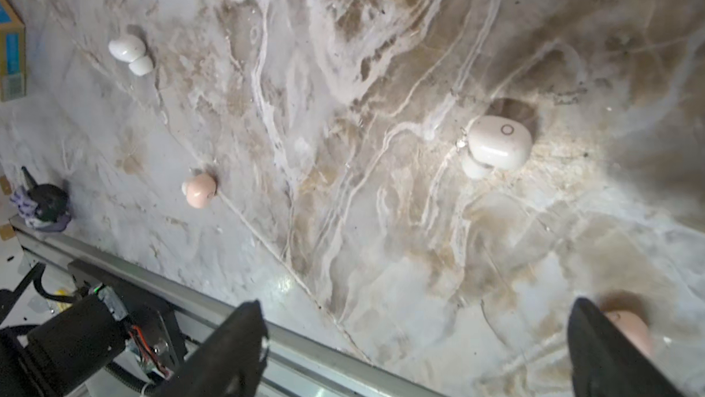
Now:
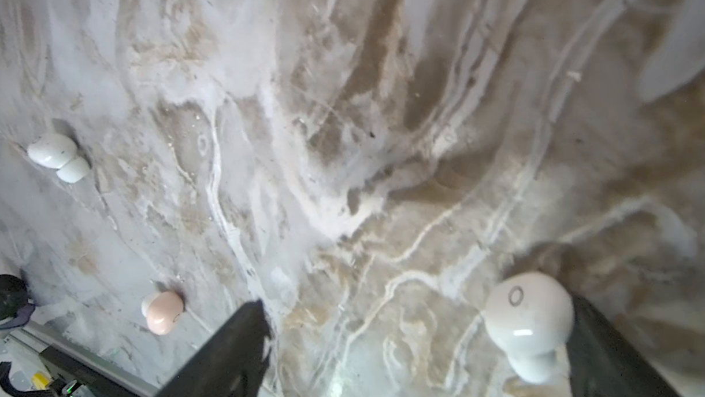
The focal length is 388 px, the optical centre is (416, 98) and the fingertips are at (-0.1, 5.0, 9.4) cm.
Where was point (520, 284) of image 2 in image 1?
[493, 119]
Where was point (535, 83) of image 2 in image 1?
out of view
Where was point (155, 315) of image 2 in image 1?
[193, 188]
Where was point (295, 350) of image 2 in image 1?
[306, 214]
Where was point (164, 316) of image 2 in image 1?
[201, 190]
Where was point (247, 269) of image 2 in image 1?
[276, 143]
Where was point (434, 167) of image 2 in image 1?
[424, 33]
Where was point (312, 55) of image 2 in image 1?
out of view
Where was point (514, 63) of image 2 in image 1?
out of view
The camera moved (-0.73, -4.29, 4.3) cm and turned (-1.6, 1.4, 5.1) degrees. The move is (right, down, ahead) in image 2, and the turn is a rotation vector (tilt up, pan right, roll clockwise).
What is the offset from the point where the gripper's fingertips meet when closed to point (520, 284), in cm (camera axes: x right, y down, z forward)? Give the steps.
Same point in image 1: (493, 119)
Lens distortion: small
Corrected for the turn = (493, 119) rotated by (1.6, -1.4, -5.1) degrees = (484, 102)
Parallax in y = 102 - 284 = -182 px
Pixels from centre = 102 - 98 = 4 px
Depth = (focal length × move down - pixels from centre × move ahead) / parallax = (388 × (-4.29) - 4 × 4.3) / (-182) = (-1664.52 - 17.2) / (-182) = -1681.72 / (-182) = 9.2 cm
Right of the camera ≈ 2.5 cm
Down from the camera ≈ 4.1 cm
Offset = (right, down, depth) - fingertips = (2.5, 4.1, 9.2) - (-0.1, 5.0, 9.4) = (2.6, -0.9, -0.2) cm
Would closing now pinch that exact spot? maybe
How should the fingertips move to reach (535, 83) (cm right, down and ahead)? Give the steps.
Same point in image 1: out of view, so can't triangulate
Depth ≈ 8.0 cm
Right of the camera = (x - centre x) × depth / focal length = (535 - 416) × 8.0 / 388 = 2.5 cm
Down from the camera = (y - centre y) × depth / focal length = (83 - 98) × 8.0 / 388 = -0.3 cm
Offset = (right, down, depth) - fingertips = (2.5, -0.3, 8.0) - (-0.1, 5.0, 9.4) = (2.6, -5.3, -1.4) cm
Would closing now pinch that exact spot? no
